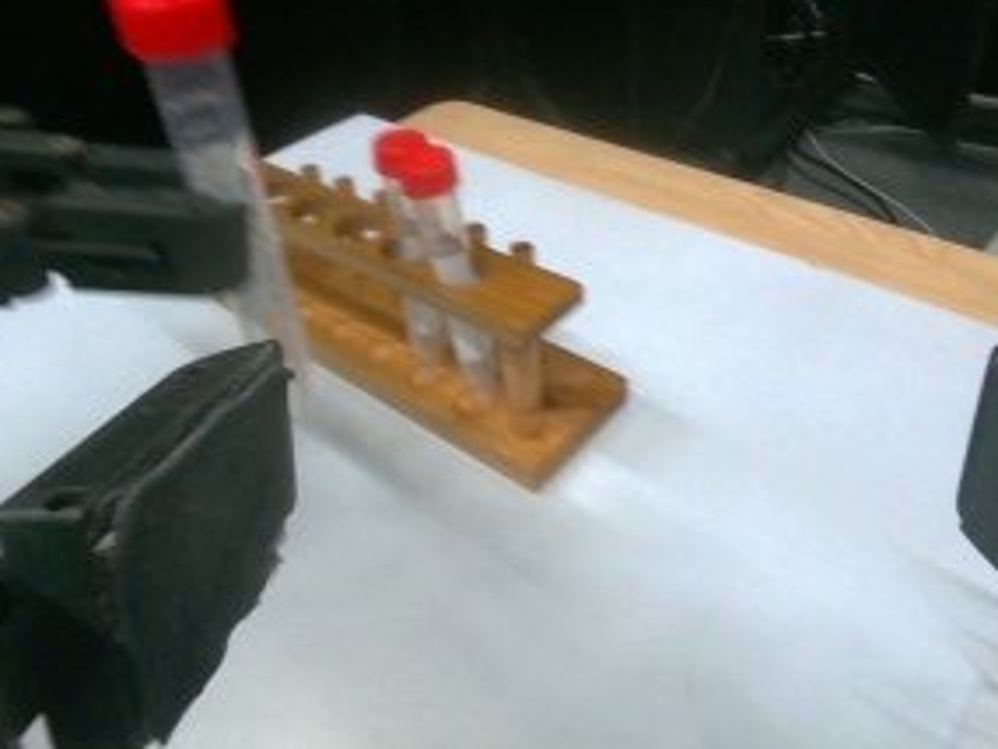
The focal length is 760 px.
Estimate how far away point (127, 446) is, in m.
0.07
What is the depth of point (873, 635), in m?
0.26
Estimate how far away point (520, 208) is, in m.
0.50
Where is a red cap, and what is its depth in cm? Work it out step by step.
Location: (169, 8)
Edges: (115, 20), (230, 10)
Apparent size = sqrt((230 - 115)^2 + (20 - 10)^2) = 115 px
Real size: about 2.2 cm
Depth = focal length * real size / apparent size = 760 * 2.2 / 115 = 14.5 cm
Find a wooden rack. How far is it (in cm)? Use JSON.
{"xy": [520, 428], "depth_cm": 31.5}
